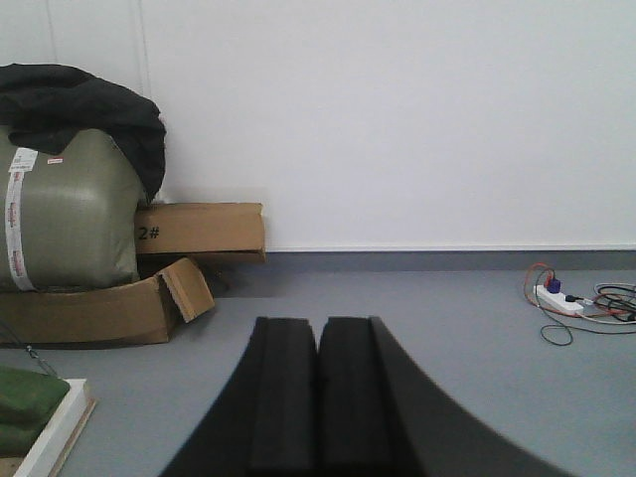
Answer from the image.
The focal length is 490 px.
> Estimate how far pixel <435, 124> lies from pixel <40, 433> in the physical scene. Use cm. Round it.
169 cm
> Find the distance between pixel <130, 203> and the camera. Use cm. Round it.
173 cm
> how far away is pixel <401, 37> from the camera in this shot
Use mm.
1912 mm
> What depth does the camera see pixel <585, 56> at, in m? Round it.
1.95 m
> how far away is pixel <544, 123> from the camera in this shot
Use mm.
2038 mm
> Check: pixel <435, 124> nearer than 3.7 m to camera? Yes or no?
yes
